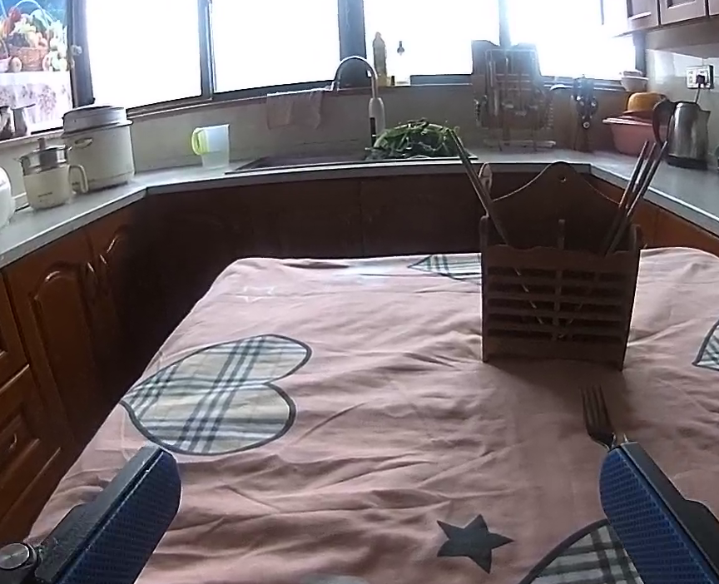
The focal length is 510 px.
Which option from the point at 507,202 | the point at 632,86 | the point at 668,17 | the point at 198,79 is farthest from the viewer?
the point at 198,79

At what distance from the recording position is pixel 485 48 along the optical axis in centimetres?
175.9

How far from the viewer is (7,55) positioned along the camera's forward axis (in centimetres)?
157.5

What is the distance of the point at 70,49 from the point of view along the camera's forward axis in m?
2.019

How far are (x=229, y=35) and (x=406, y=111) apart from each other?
92.3 cm

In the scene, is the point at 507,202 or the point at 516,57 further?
the point at 516,57

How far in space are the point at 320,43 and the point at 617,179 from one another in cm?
144.8

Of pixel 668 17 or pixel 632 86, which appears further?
pixel 632 86

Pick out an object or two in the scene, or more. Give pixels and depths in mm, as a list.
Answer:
- holder (562, 302): 440 mm

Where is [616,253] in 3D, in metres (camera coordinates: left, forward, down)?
(-0.224, 0.410, -0.035)

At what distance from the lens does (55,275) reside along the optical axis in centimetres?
111.6

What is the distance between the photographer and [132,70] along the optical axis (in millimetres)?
2157

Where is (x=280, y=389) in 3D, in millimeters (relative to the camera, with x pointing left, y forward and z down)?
(71, 446, 86)

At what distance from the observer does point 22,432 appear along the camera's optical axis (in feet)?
3.109

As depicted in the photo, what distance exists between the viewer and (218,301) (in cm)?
66.0

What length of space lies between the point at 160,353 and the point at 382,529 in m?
0.362

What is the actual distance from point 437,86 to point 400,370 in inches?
67.00

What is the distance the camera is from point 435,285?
0.670 metres
